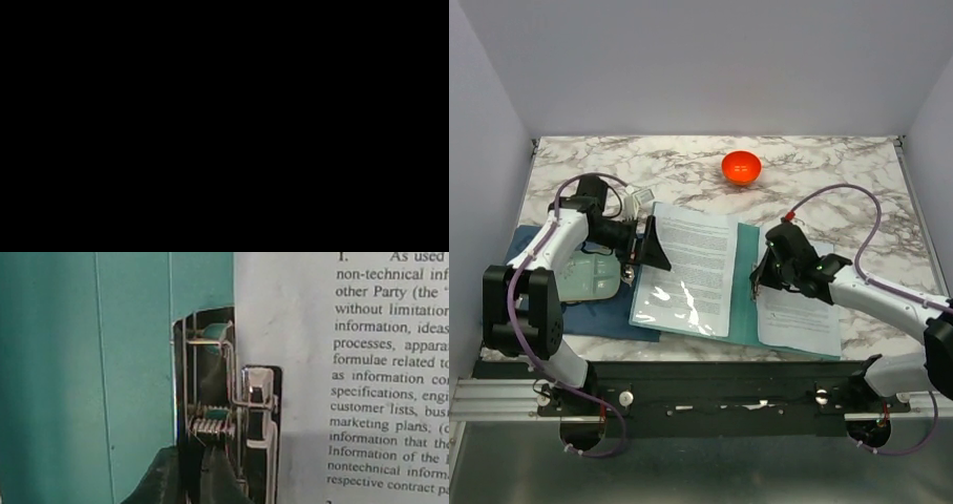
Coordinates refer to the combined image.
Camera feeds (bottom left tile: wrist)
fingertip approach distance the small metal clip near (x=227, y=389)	14 millimeters
